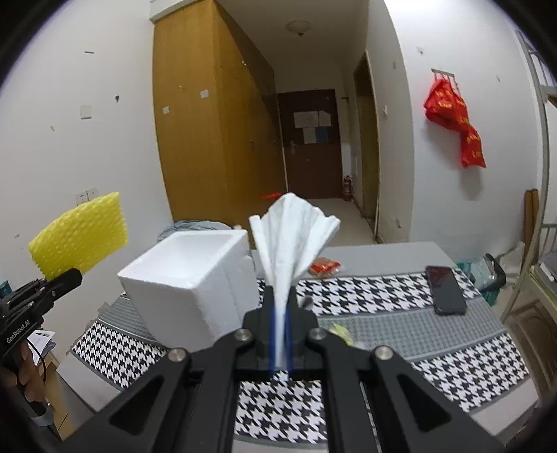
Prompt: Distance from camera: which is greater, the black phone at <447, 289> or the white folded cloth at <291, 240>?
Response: black phone

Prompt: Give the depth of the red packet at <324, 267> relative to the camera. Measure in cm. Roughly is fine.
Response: 49

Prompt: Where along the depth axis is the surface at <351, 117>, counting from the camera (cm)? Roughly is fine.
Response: 295

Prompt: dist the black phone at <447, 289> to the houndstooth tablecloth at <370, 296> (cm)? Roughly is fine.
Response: 18

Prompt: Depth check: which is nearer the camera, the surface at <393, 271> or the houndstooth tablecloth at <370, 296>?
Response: houndstooth tablecloth at <370, 296>

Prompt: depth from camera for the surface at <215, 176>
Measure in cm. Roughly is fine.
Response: 151

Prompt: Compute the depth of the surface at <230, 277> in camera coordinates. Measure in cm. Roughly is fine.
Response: 31

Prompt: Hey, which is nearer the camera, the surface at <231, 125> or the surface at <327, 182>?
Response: surface at <231, 125>

